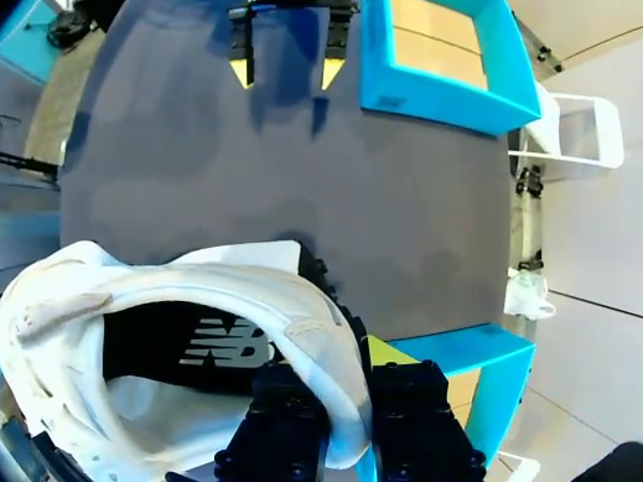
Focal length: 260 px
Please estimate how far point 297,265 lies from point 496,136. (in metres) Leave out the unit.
0.536
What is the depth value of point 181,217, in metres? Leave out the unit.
0.385
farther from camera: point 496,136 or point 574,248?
point 574,248
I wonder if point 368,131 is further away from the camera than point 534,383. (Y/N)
N
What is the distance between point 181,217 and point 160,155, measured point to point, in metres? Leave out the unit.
0.119
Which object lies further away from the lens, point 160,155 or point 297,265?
point 160,155
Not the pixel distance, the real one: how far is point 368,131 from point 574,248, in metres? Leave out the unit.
1.468
